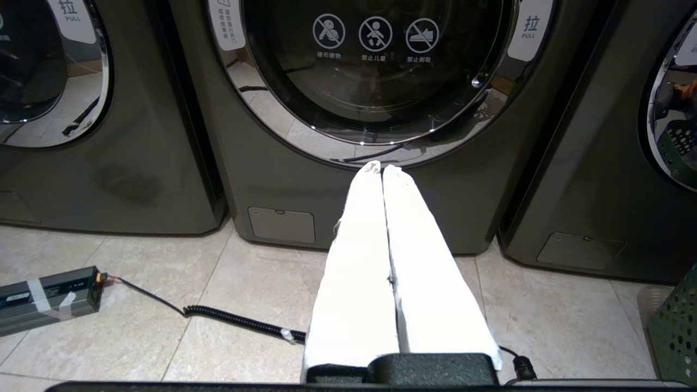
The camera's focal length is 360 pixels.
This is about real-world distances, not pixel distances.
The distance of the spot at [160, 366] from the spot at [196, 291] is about 17.5 cm.
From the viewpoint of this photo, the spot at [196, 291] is 84.3 cm away.
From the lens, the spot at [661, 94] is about 56.5 cm away.
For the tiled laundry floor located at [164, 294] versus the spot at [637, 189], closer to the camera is the spot at [637, 189].
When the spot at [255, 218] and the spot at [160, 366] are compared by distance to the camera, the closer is the spot at [160, 366].
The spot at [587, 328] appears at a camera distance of 79.2 cm.
